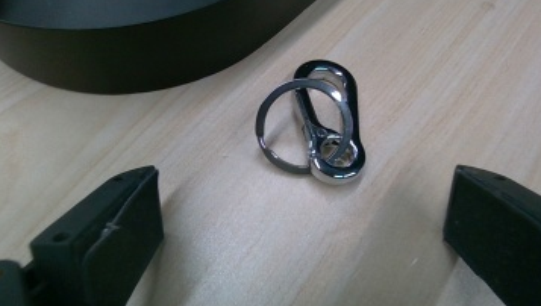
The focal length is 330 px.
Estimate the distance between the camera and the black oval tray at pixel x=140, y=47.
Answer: 4.1 inches
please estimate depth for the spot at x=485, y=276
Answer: 2.9 inches
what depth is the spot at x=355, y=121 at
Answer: 4.4 inches
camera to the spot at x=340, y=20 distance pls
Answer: 5.6 inches
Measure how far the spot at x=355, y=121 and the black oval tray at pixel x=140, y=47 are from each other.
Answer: 2.9 inches
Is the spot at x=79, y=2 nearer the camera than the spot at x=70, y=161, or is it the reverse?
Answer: The spot at x=70, y=161
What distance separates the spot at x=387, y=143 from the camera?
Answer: 4.5 inches
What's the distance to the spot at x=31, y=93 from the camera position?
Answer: 4.8 inches
